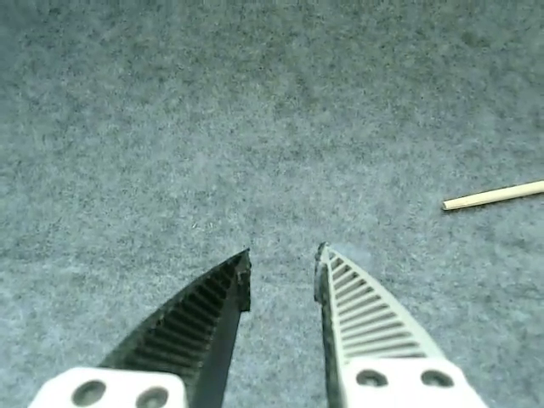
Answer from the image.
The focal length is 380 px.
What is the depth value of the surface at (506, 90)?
209mm.
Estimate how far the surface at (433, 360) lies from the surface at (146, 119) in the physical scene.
175mm.
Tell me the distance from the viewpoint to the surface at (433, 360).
80mm.
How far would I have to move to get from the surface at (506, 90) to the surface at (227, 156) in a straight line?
156mm.
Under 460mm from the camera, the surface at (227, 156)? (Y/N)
Y.
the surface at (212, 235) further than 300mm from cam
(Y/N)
N.
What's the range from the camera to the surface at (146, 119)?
202mm.
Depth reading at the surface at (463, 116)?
206mm.
